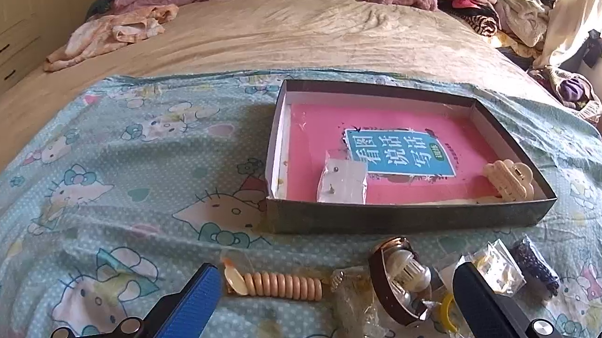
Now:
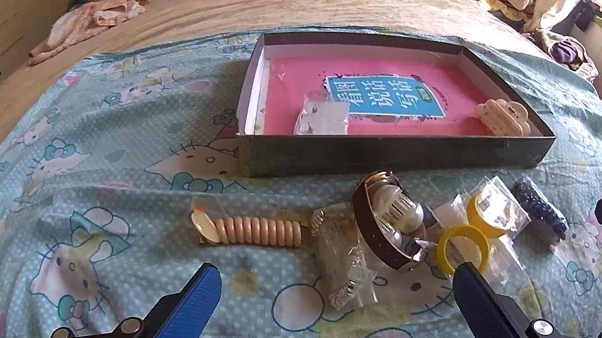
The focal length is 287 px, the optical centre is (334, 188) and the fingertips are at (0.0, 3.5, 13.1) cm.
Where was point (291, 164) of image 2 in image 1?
[314, 225]
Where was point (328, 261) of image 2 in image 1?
[345, 316]
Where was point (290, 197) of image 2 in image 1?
[313, 256]
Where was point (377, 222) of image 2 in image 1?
[390, 284]
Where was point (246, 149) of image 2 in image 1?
[274, 210]
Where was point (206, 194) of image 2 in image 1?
[234, 249]
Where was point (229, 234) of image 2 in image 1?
[257, 288]
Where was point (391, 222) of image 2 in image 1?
[401, 283]
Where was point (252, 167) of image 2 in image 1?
[277, 225]
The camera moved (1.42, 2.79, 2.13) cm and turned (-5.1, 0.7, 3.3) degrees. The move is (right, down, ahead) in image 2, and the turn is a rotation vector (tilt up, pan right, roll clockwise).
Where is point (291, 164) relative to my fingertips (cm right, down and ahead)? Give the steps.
Match in image 1: (314, 225)
Lens distortion: small
With the camera's turn undone = (314, 225) rotated by (5.1, -0.7, -3.3) degrees = (312, 200)
Shift in y = 200 − 164 = 36 px
Pixels from centre = 200 − 188 = 12 px
Depth = (focal length × move down − pixels from centre × move ahead) / shift = (287 × 2.79 − 12 × 2.13) / 36 = (800.73 − 25.56) / 36 = 775.17 / 36 = 21.5 cm
Right of the camera = (x − centre x) × depth / focal length = (291 − 334) × 21.5 / 287 = -3.2 cm
Down from the camera = (y − centre y) × depth / focal length = (164 − 188) × 21.5 / 287 = -1.8 cm
From the fingertips = (right, down, depth) − fingertips = (-3.2, -1.8, 21.5) − (0.0, 3.5, 13.1) = (-3.2, -5.3, 8.4) cm
Between the fingers? no
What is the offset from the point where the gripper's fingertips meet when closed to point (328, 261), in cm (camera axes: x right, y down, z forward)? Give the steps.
Match in image 1: (345, 316)
Lens distortion: too large to triangulate
Depth ≈ 17.4 cm
Right of the camera = (x − centre x) × depth / focal length = (328 − 334) × 17.4 / 287 = -0.4 cm
Down from the camera = (y − centre y) × depth / focal length = (261 − 188) × 17.4 / 287 = 4.4 cm
From the fingertips = (right, down, depth) − fingertips = (-0.4, 4.4, 17.4) − (0.0, 3.5, 13.1) = (-0.4, 0.9, 4.3) cm
Between the fingers? no
